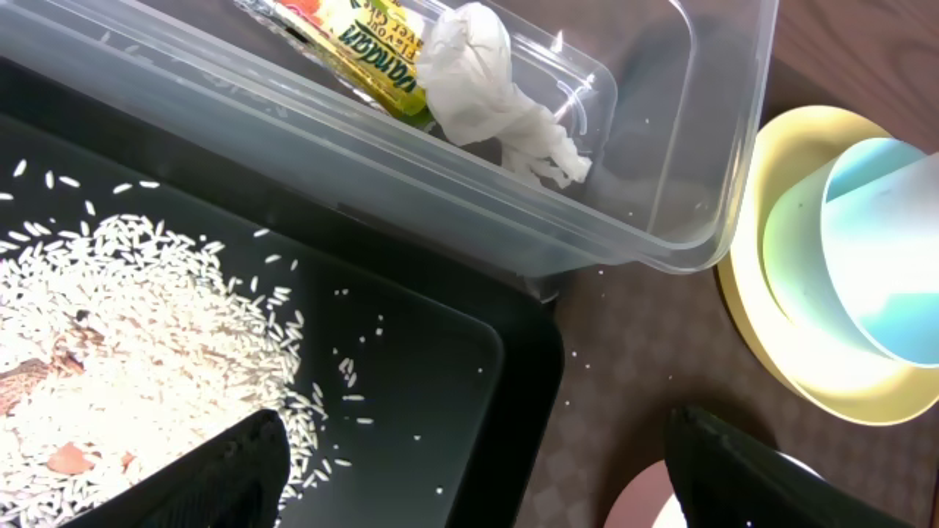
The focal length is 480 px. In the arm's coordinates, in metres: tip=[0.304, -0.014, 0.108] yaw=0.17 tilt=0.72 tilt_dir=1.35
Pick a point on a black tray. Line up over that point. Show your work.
Black tray: pixel (426, 365)
Spot straight below the gripper: (386, 395)
Gap right in the image ≈ 0.016 m
Gap up in the image ≈ 0.012 m
Image right, in the arm's axes = (cos(yaw), sin(yaw)) = (cos(0.17), sin(0.17)) = (0.986, 0.169)
Image up, in the arm's axes = (-sin(yaw), cos(yaw)) = (-0.169, 0.986)
Move = gap right · image right + gap up · image up = 0.016 · (0.986, 0.169) + 0.012 · (-0.169, 0.986) = (0.014, 0.015) m
Goal = tip + move = (0.304, -0.014) + (0.014, 0.015) = (0.318, 0.001) m
Distance to move = √(0.014² + 0.015²) = 0.021 m
Lined up before moving (within 0.02 m)? 0.021 ≥ 0.02, so no
